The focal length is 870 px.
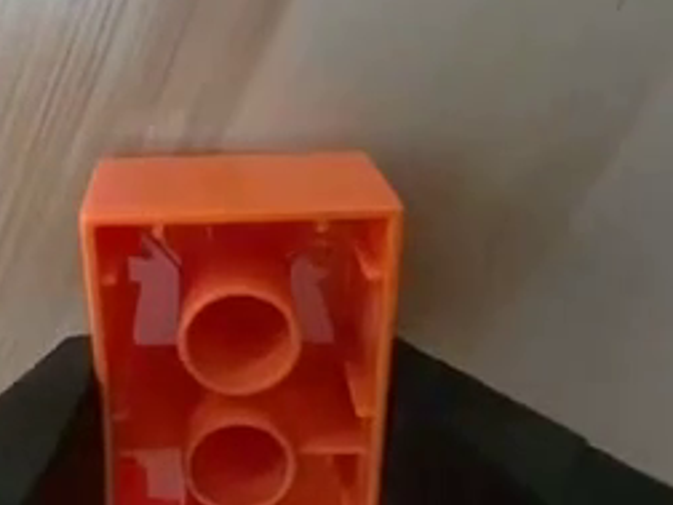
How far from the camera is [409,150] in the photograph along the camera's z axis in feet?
0.36

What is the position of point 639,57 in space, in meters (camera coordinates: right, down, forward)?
(0.035, -0.023, 0.112)

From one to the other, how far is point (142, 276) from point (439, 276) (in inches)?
1.67

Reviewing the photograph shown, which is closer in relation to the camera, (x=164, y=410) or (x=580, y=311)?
(x=164, y=410)

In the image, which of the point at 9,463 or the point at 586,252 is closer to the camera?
the point at 9,463

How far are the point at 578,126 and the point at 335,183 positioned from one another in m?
0.04

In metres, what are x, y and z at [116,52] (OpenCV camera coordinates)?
(-0.026, -0.024, 0.100)

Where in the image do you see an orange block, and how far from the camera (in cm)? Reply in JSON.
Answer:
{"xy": [239, 410], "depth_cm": 9.5}

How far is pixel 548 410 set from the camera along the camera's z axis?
129 millimetres

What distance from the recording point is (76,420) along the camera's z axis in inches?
3.09

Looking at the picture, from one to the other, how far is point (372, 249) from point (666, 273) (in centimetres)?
4.9

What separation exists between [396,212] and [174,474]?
0.04m

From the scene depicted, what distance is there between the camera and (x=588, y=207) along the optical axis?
11.8cm

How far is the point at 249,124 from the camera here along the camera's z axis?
106mm

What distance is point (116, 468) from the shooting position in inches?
3.73

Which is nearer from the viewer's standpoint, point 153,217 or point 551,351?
point 153,217

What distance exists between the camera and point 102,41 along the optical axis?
99 mm

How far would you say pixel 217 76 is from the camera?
10.3 centimetres
